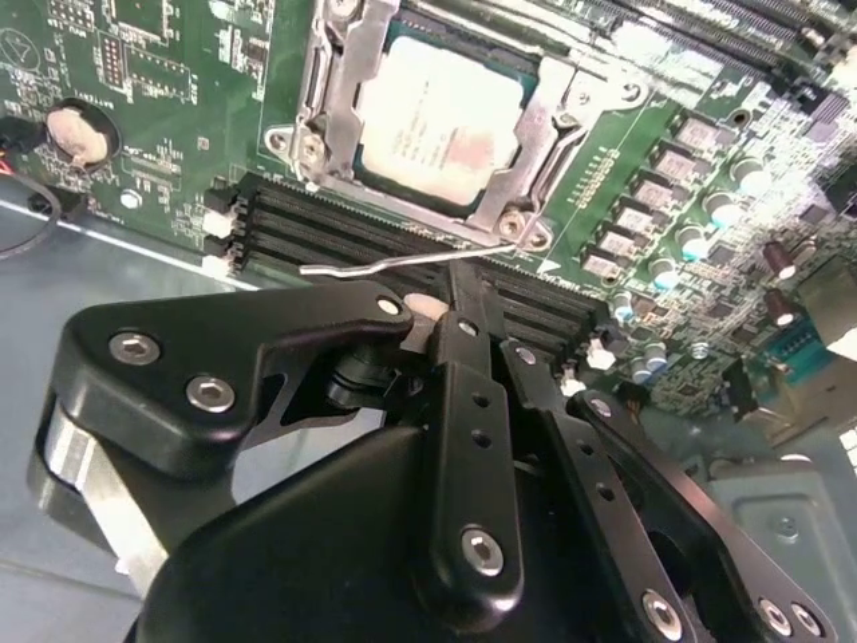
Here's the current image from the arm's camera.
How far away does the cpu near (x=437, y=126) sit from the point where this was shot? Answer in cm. I'd estimate 15.8cm.
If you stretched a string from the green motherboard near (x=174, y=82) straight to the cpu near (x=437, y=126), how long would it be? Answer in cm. 8.7cm
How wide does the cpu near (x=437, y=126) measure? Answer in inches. 1.9in wide.
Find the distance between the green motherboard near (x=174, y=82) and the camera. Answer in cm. Roughly 16.9cm.
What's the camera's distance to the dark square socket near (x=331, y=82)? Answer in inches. 6.1in, roughly.
